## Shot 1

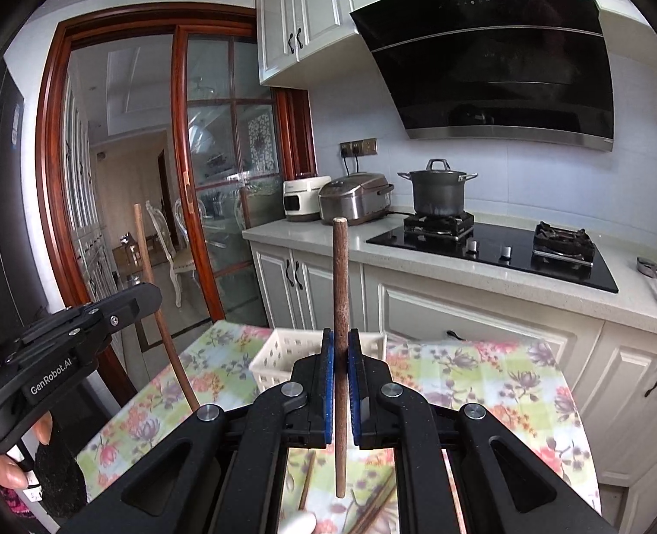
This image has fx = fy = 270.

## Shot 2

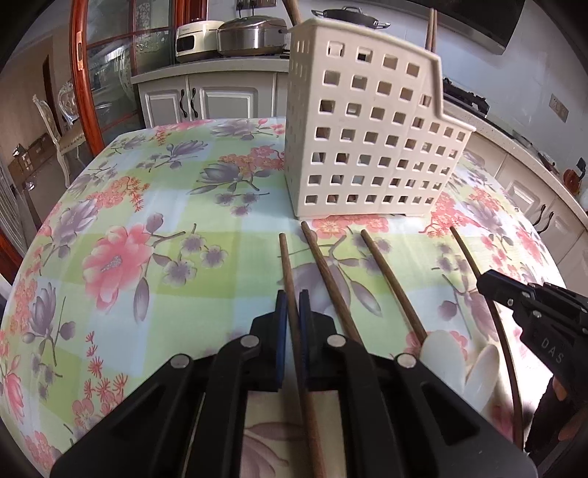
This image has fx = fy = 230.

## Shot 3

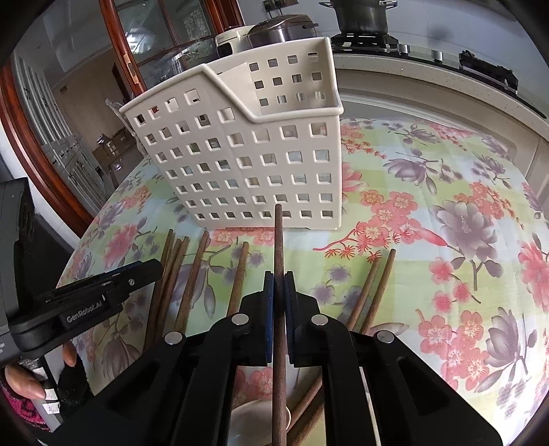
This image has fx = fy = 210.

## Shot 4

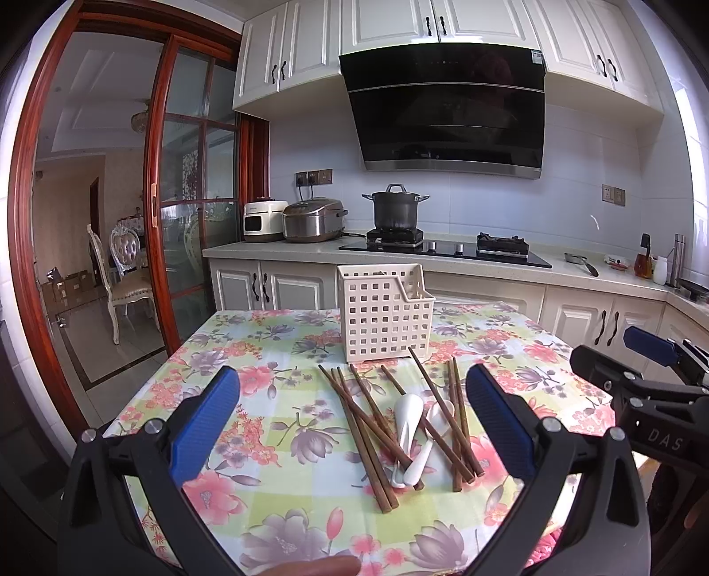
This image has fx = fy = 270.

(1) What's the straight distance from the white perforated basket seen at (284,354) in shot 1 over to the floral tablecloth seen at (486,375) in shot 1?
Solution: 34.9 cm
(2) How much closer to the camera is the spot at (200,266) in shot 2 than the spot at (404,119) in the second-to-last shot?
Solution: 14.0 cm
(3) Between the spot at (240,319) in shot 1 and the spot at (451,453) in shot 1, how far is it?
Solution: 171.7 cm
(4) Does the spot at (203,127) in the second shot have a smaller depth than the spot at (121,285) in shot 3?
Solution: no
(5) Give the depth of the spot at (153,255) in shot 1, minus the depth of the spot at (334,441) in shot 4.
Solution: 431.5 cm
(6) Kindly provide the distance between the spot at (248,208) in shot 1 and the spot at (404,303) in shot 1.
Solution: 115.7 cm
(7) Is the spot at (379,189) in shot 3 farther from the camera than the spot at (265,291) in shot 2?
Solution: yes
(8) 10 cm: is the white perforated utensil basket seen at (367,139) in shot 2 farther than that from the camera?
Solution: yes
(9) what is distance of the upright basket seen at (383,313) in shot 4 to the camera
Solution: 41.8 cm
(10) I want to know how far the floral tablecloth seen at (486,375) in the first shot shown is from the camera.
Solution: 38.4 cm
